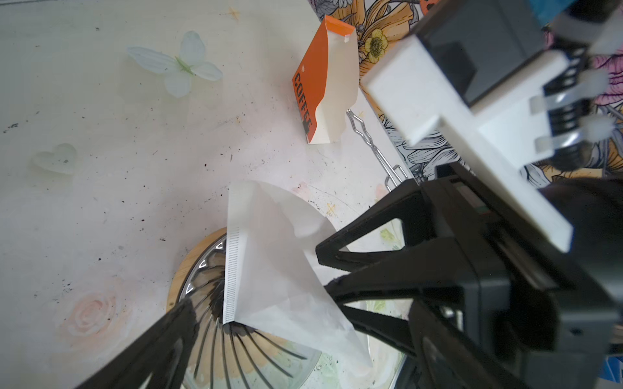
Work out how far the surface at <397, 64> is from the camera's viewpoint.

7.3 cm.

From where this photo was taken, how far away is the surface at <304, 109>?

39.1 cm.

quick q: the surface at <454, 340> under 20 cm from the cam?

Yes.

